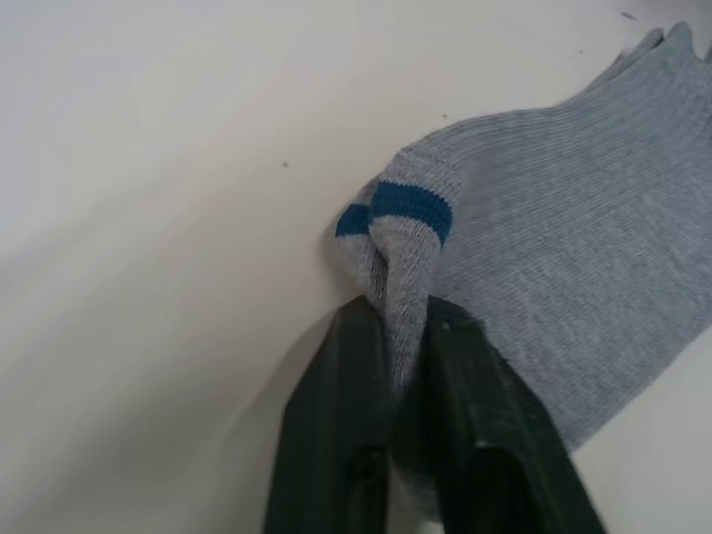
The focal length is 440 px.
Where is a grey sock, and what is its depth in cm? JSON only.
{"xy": [554, 219], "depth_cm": 11.3}
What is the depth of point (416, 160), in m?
0.099
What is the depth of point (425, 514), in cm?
8.1
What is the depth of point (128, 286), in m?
0.094
